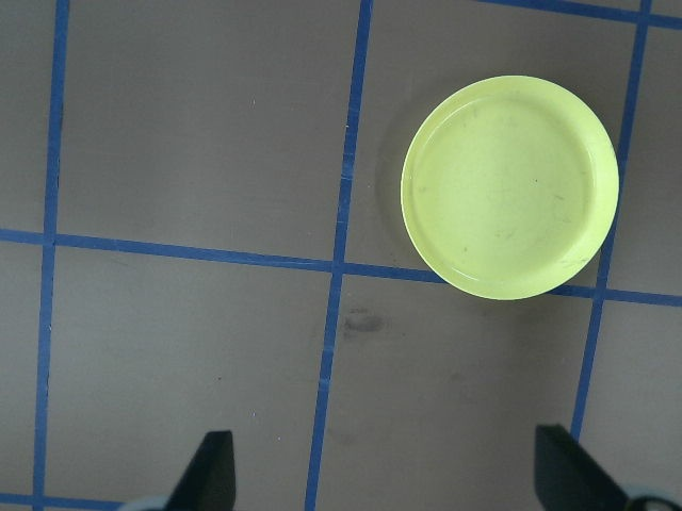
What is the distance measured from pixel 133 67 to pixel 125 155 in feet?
0.234

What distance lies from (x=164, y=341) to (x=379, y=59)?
0.301 meters

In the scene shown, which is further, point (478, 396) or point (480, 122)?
point (478, 396)

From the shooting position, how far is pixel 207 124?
406 mm

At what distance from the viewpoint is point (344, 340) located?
1.426ft

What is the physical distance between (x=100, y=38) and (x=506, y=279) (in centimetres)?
39.0

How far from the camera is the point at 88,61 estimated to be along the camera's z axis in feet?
1.297

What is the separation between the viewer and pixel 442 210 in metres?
0.420

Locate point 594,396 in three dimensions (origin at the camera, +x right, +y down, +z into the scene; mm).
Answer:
(229, 131, 453)

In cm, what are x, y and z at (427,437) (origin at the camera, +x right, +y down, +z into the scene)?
(7.5, 16.7, 45.0)

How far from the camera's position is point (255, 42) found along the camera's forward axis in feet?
1.312

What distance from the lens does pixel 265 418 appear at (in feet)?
1.444

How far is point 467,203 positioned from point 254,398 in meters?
0.253

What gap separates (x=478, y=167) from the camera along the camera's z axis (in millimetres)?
418

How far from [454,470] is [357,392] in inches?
4.67

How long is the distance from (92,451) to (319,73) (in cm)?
38.4

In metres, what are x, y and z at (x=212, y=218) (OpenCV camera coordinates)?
(-0.112, -0.031, 0.416)

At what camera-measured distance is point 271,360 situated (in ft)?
1.423

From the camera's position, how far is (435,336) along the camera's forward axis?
43.8 cm

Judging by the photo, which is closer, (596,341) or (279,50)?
(279,50)

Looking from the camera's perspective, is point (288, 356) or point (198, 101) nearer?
point (198, 101)
